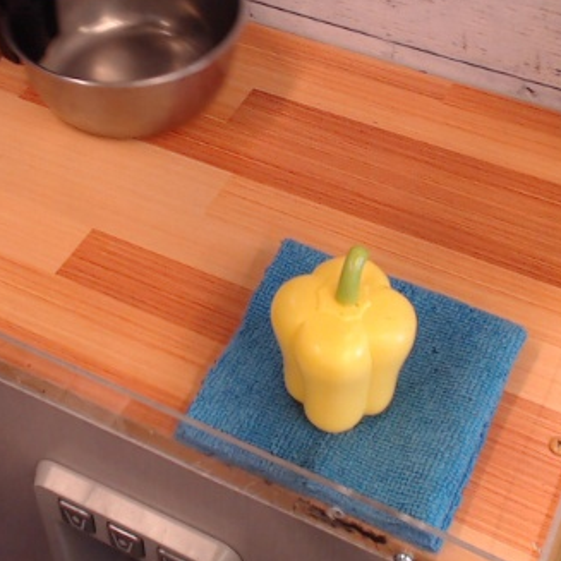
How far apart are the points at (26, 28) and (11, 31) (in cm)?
2.1
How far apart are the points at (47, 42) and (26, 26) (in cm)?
2.4
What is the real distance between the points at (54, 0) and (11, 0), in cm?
2.9
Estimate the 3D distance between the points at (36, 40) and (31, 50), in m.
0.008
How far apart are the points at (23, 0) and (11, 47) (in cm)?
3.7
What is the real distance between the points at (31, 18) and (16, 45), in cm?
3.3
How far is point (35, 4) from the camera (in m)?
0.50
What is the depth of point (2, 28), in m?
0.52
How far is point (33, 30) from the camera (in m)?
0.51
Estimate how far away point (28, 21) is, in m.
0.51
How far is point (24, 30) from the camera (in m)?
0.51
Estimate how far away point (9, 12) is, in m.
0.53
